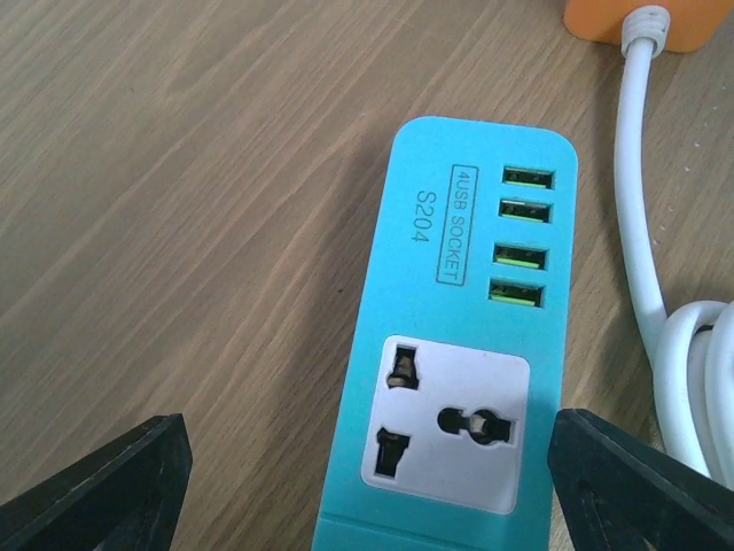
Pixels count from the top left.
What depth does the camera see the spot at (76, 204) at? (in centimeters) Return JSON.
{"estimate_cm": 16.0}
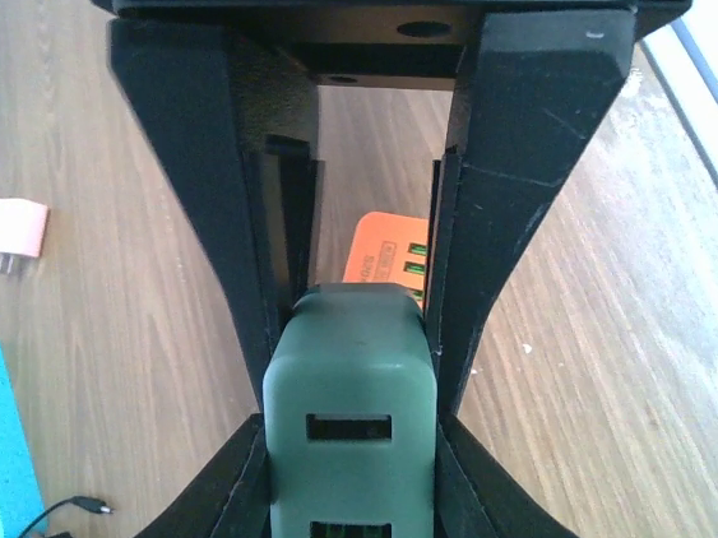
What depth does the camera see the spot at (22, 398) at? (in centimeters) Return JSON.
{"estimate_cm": 37.4}
